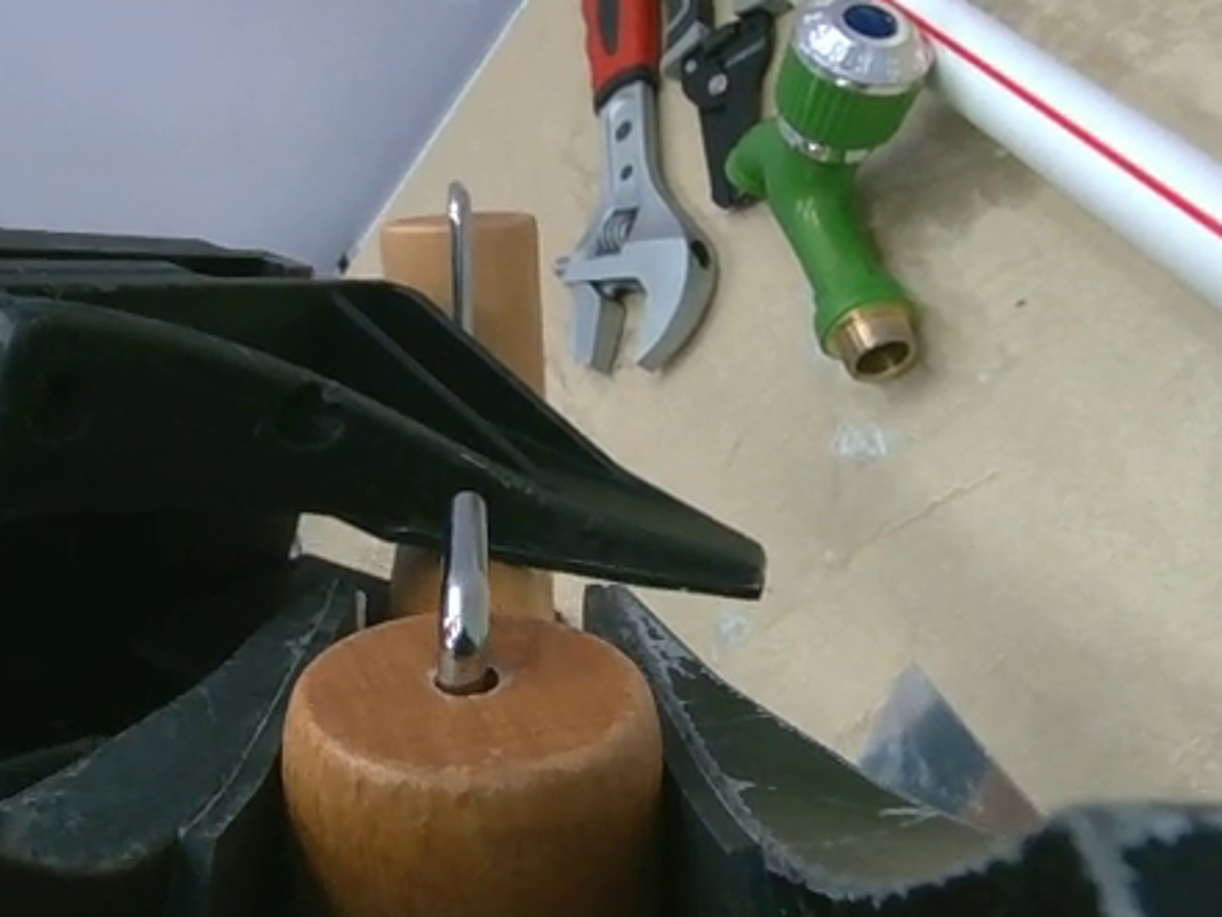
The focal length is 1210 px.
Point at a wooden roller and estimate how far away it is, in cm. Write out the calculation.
Location: (472, 835)
Endpoints: (284, 779), (661, 773)
Span in the image = √((661 - 284)² + (779 - 773)²) = 377 px
Real span ≈ 2.8 cm
Depth = focal length · real span / span in the image = 1210 · 2.8 / 377 = 9.0 cm
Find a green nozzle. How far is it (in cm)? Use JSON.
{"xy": [832, 195], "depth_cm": 35.2}
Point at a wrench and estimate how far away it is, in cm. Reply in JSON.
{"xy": [638, 142], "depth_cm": 45.3}
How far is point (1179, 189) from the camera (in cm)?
26.1
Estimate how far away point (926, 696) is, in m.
0.30
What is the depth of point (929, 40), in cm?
32.9
